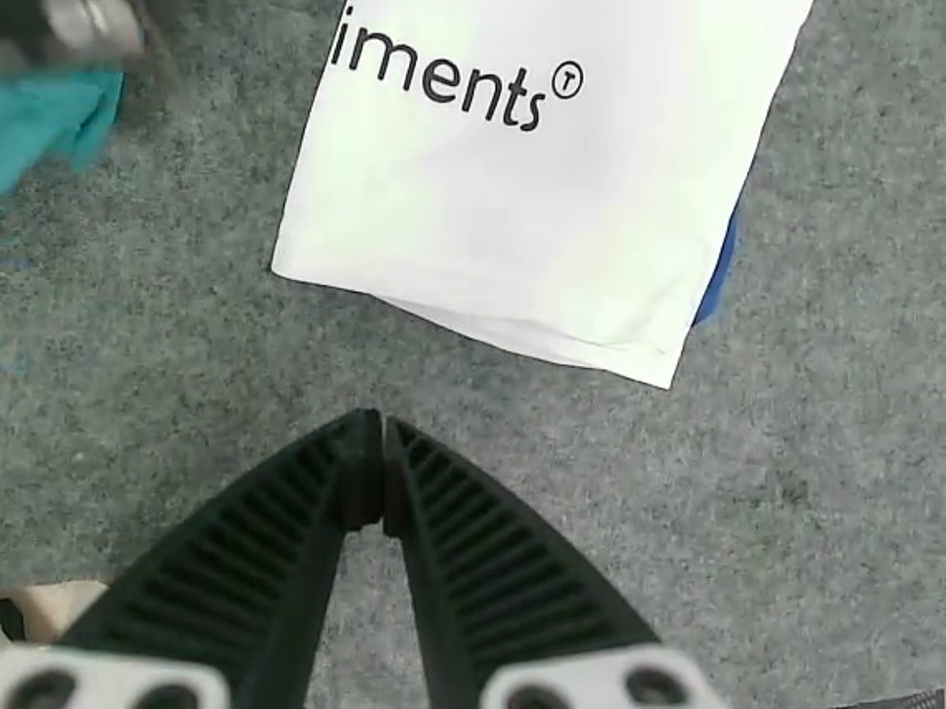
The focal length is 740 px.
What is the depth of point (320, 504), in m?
0.109
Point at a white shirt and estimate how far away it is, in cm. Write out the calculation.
Location: (550, 164)
Opposite edges: (336, 32), (752, 160)
Size in pixels = sqrt((752 - 336)^2 + (160 - 32)^2) = 435 px
True size ≈ 14.0 cm
Distance from the camera = focal length * true size / size in pixels = 740 * 14.0 / 435 = 23.8 cm
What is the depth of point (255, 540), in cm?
9.9
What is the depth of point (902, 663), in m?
0.340
